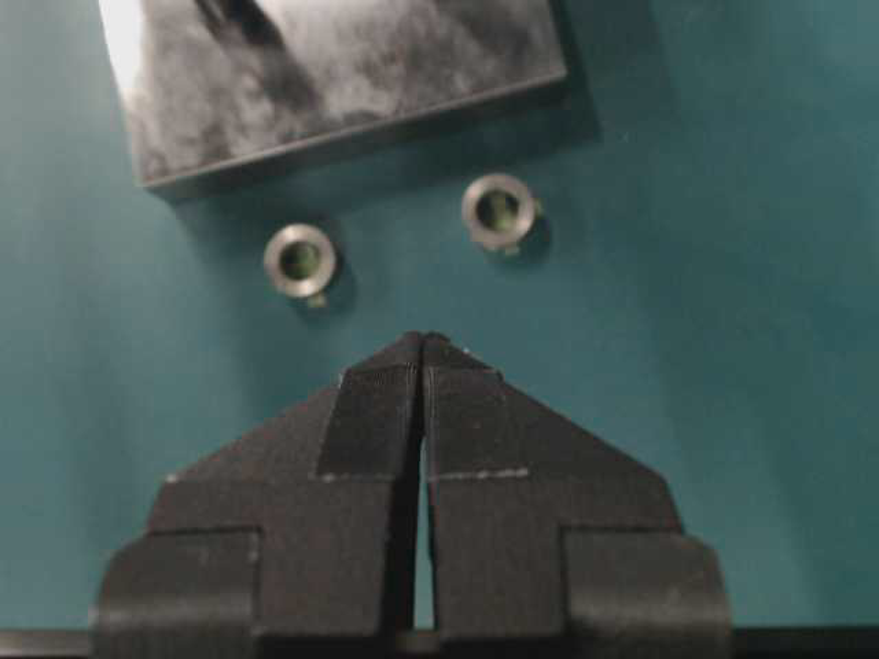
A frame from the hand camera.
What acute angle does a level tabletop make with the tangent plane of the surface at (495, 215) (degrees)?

19 deg

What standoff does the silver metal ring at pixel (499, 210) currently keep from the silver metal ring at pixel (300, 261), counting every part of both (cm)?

4.6 centimetres

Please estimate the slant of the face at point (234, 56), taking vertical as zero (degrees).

88 deg

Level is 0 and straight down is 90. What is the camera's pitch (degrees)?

81 deg

